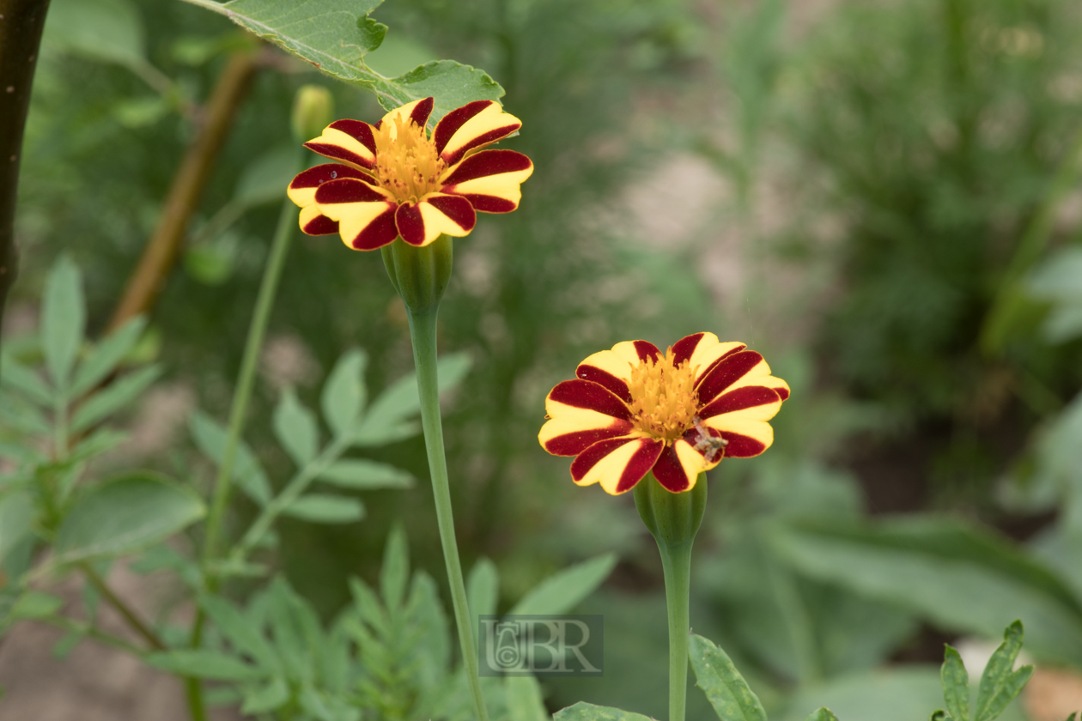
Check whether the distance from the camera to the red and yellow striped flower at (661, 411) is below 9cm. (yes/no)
No.
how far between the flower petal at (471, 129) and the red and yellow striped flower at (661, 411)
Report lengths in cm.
5.4cm.
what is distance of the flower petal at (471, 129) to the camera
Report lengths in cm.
21.2cm.
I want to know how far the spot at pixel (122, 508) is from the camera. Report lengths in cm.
30.2cm.
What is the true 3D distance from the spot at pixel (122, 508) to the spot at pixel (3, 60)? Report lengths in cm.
10.6cm.
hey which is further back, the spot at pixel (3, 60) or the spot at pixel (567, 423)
The spot at pixel (3, 60).
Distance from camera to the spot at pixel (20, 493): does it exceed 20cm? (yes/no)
Yes.
